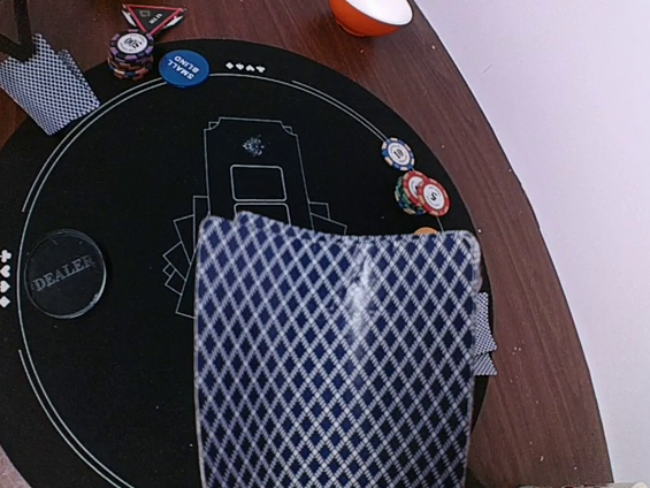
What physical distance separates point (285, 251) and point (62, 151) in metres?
0.284

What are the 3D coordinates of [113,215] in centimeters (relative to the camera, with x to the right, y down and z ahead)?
(-15.6, -2.1, 25.9)

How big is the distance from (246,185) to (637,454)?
62.5cm

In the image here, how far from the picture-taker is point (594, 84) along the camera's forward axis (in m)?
0.390

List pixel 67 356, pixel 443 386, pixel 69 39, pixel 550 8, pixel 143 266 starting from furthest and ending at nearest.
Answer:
1. pixel 550 8
2. pixel 69 39
3. pixel 143 266
4. pixel 67 356
5. pixel 443 386

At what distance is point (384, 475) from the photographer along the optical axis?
6.2 centimetres

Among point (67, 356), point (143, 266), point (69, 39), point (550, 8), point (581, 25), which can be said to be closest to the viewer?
point (67, 356)

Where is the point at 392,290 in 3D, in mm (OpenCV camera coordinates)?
(12, 8, 69)

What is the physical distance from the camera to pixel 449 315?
69 millimetres

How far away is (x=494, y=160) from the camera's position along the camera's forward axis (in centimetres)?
49.3

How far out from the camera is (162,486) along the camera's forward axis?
0.209 metres

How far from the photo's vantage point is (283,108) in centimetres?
36.0

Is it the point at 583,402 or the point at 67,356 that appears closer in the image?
the point at 67,356

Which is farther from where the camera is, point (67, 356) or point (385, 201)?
point (385, 201)

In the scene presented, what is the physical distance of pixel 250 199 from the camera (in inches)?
12.30

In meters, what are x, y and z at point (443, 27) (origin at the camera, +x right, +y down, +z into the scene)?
(0.194, -0.361, 0.560)

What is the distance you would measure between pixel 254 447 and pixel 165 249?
235 millimetres

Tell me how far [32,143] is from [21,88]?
0.157 ft

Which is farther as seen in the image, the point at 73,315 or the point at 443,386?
the point at 73,315

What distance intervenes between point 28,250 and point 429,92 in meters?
0.481

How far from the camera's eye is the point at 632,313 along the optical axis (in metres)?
0.393

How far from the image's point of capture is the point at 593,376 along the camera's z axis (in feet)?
1.451

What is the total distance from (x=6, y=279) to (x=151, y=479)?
0.553 feet
